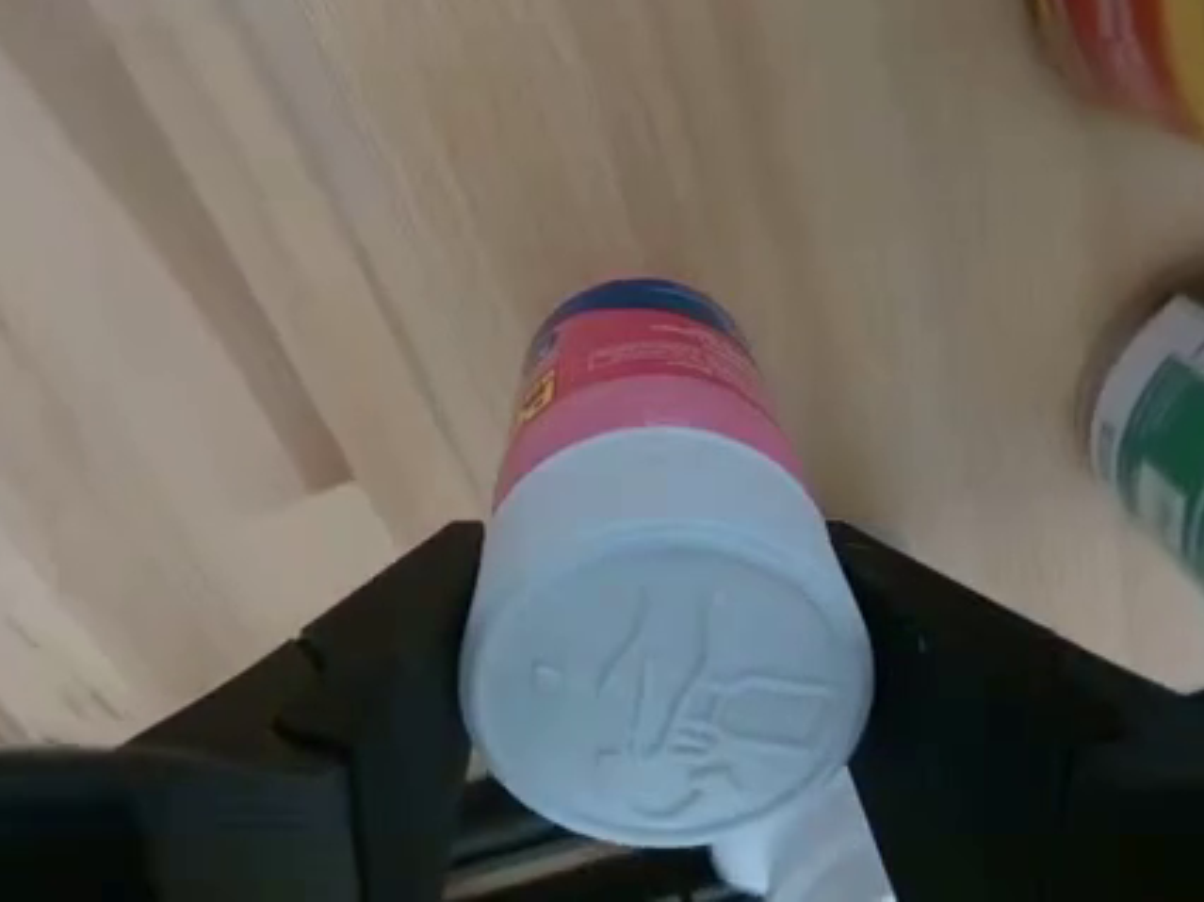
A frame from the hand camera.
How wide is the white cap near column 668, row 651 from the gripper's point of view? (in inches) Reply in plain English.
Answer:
That'd be about 1.4 inches.
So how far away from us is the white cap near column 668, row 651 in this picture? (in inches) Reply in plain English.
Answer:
3.2 inches or so.
